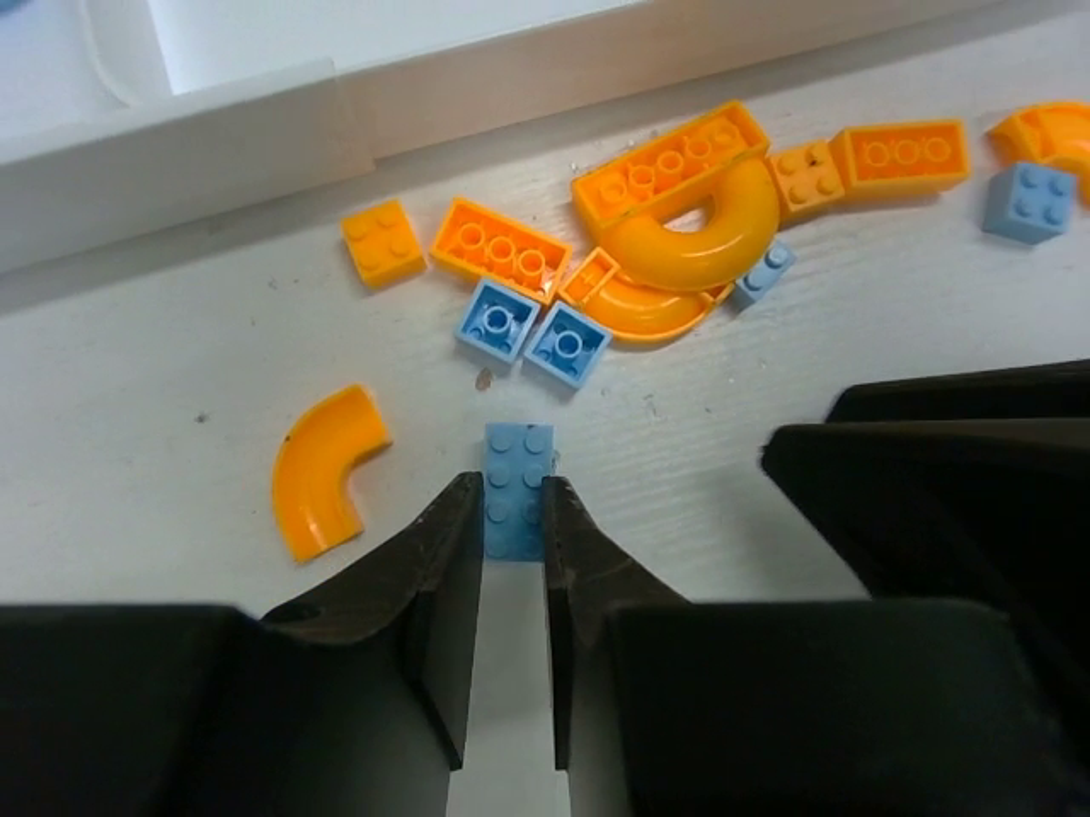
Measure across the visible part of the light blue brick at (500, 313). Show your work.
True size ≈ 1.6 cm
Endpoints: (483, 349), (512, 291)
Size in pixels = √((512 − 483)² + (349 − 291)²) = 65 px
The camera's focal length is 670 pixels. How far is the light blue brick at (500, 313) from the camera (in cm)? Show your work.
Distance = focal length × true size / size in pixels = 670 × 1.6 / 65 = 16.5 cm
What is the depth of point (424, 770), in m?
0.08
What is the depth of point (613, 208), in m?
0.16
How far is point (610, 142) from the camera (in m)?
0.17
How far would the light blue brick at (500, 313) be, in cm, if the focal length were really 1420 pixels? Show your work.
Distance = focal length × true size / size in pixels = 1420 × 1.6 / 65 = 35.0 cm
